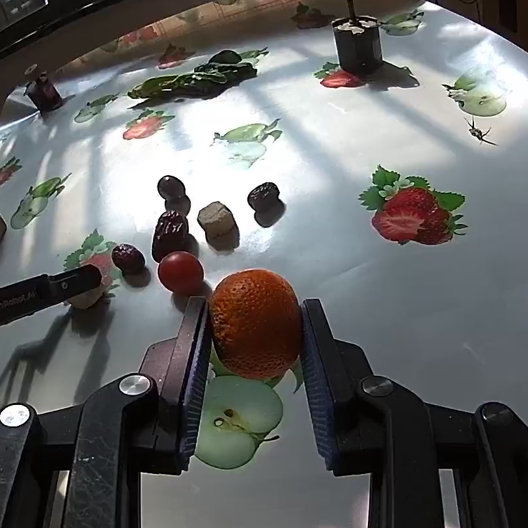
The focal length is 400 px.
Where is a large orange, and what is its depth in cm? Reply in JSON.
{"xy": [257, 326], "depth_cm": 10.9}
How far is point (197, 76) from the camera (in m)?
0.532
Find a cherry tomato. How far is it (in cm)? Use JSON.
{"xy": [181, 273], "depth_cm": 26.5}
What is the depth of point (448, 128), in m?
0.336
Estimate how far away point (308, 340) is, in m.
0.100
